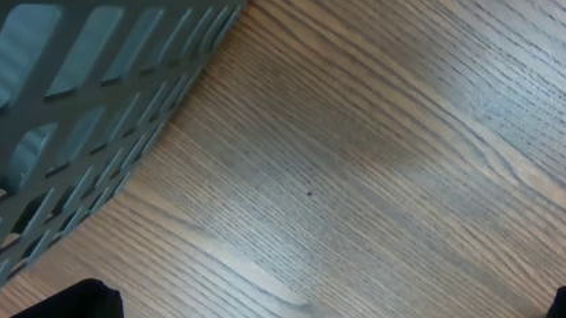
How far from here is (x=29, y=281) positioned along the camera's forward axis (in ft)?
1.189

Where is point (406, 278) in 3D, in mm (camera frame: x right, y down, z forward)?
(81, 78, 285)

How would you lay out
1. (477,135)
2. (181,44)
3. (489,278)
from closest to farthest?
(181,44)
(477,135)
(489,278)

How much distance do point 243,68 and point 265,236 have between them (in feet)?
0.362

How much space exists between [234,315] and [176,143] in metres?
0.129

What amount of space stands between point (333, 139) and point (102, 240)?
0.185 meters

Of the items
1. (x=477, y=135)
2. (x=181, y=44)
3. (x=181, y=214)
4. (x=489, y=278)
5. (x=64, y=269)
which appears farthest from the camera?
(x=64, y=269)

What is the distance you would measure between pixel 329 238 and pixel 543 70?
0.532ft

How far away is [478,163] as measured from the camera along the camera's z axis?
25.4 cm

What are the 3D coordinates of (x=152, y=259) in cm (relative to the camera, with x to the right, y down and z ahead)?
(-9.1, 7.1, 32.9)

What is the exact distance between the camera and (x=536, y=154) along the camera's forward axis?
0.244 metres

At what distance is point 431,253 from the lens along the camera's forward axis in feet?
0.906

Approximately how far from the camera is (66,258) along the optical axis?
1.140ft

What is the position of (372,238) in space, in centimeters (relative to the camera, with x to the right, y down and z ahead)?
(5.8, 5.1, 28.3)

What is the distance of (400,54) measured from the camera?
249 mm

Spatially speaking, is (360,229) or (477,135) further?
(360,229)

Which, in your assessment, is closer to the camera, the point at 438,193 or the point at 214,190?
the point at 438,193

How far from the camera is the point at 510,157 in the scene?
0.249m

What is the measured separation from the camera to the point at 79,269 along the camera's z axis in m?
0.348

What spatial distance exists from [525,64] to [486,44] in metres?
0.024

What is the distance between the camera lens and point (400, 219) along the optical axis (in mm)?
275

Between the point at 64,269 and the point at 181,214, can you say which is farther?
the point at 64,269
